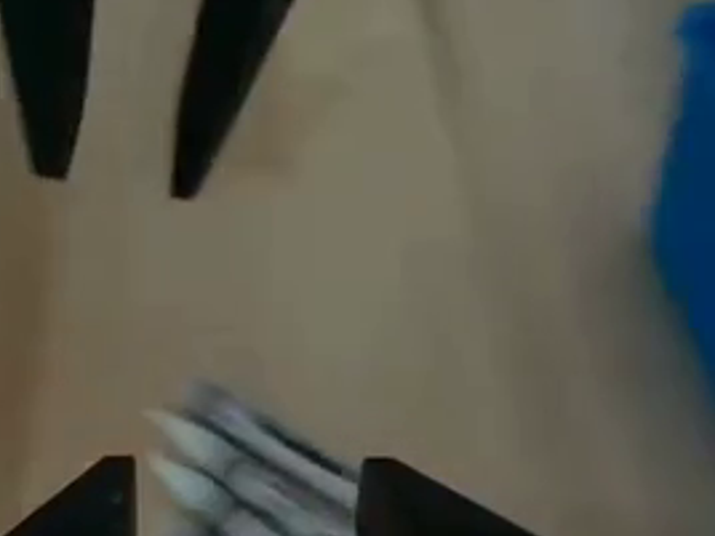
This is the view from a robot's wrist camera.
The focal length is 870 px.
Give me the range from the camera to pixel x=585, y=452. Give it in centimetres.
20.4cm
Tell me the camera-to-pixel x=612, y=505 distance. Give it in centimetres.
19.6cm
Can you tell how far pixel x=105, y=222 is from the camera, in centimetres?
22.8cm
